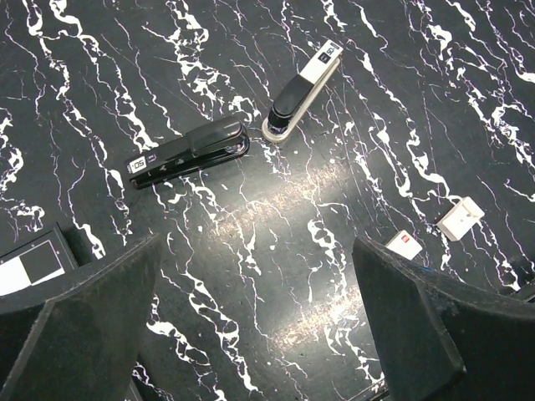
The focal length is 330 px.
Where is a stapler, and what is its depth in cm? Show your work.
Pixel: (218, 142)
Opposite edges: (127, 172), (246, 133)
Apparent span = sqrt((246 - 127)^2 + (172 - 133)^2) = 125 px
Actual span: about 14.3 cm
Depth = focal length * actual span / apparent span = 330 * 14.3 / 125 = 37.8 cm
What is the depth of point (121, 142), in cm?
41.4
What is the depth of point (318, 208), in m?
0.414
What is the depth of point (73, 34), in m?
0.437
